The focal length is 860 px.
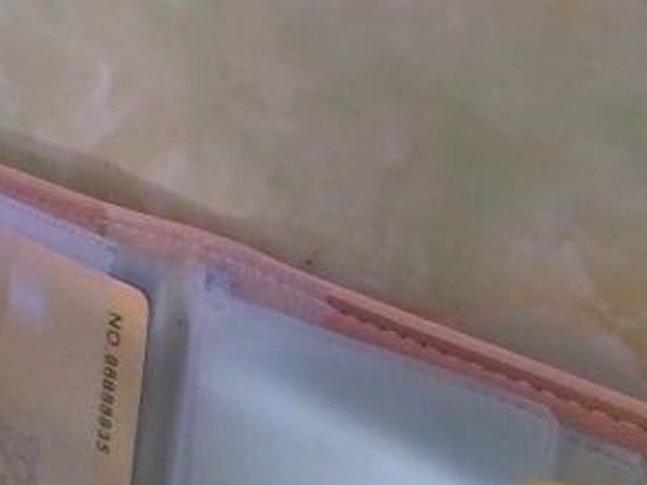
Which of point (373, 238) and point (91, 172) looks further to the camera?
point (91, 172)

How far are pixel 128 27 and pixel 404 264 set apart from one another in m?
0.059

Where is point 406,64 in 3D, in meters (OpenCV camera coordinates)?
(0.011, -0.023, 0.111)

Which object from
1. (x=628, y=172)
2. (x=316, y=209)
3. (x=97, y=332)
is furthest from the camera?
(x=97, y=332)

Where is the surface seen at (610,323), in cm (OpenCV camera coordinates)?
(3.4, 1.0, 10.3)

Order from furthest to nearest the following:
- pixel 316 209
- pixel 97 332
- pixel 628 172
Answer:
pixel 97 332, pixel 316 209, pixel 628 172

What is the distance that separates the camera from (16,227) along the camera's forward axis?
0.493 ft

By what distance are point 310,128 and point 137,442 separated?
0.200 feet

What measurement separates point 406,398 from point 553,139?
3.9cm

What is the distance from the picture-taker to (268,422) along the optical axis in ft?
0.419

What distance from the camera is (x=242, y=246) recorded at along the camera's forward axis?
130 mm

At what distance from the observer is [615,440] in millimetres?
103

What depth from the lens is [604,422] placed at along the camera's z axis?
10.3 centimetres

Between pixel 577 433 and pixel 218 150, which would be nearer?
pixel 577 433

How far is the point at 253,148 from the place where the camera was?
0.126 metres

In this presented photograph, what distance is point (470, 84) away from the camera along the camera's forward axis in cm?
10.7

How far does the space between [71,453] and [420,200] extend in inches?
3.19

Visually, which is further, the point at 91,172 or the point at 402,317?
the point at 91,172

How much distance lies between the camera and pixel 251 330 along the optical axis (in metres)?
0.127

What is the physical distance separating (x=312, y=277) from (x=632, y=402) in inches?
1.82

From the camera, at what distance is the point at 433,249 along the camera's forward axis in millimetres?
114

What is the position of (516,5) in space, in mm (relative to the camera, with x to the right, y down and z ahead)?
(23, -29, 102)
